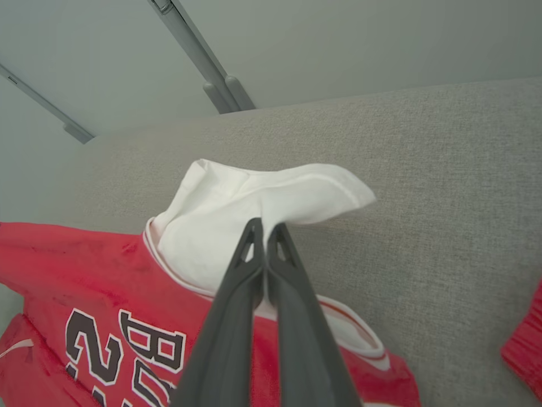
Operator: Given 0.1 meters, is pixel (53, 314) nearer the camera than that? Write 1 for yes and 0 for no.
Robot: 0
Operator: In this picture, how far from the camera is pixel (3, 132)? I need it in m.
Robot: 0.943 meters, roughly.
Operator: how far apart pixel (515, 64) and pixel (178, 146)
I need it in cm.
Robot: Around 49.0 centimeters, point to point.
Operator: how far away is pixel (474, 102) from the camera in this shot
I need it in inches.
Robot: The depth is 8.4 inches.
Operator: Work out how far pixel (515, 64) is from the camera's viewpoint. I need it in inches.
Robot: It's 15.8 inches away.
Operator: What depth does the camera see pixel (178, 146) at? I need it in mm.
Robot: Around 379 millimeters.
